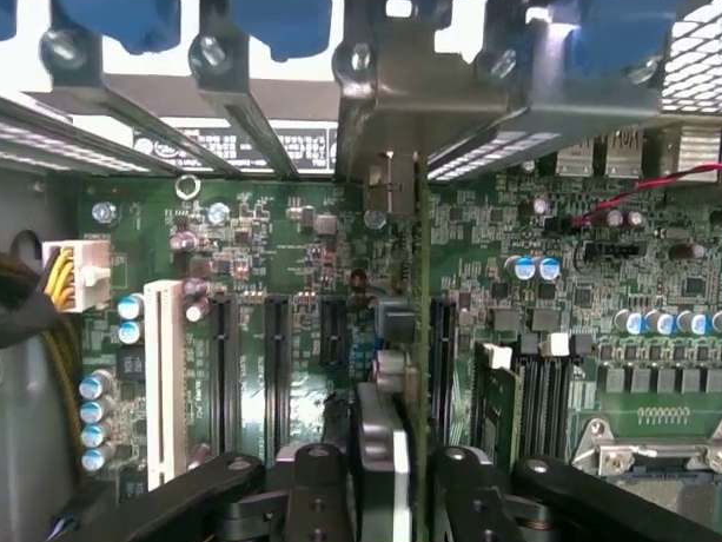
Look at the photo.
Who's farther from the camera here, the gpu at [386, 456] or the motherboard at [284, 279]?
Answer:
The motherboard is further.
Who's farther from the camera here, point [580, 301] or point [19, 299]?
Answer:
Point [580, 301] is further.
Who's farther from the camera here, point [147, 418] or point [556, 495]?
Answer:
Point [147, 418] is further.
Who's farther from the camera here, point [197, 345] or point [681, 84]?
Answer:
Point [197, 345] is further.
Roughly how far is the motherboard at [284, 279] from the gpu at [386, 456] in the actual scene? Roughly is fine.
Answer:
It comes to 8 cm.
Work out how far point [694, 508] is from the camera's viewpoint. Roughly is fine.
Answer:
19 cm, roughly.
